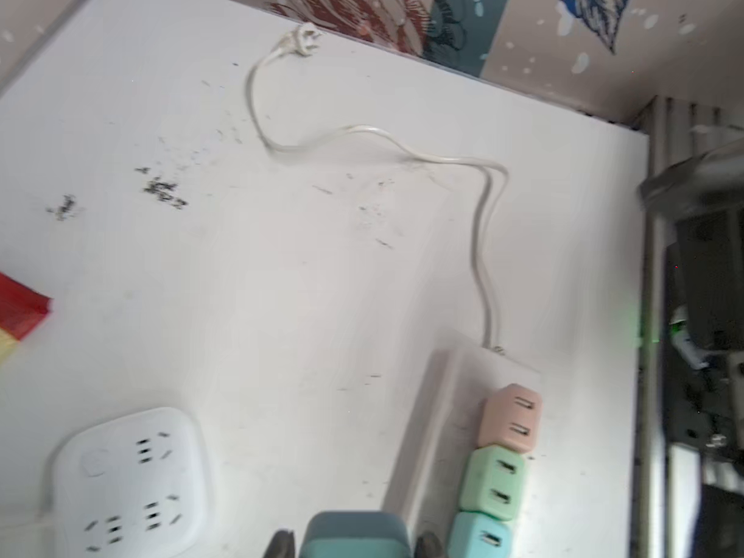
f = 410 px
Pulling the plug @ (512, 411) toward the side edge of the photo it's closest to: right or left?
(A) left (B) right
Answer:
(B)
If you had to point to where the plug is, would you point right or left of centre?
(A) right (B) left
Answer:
(A)
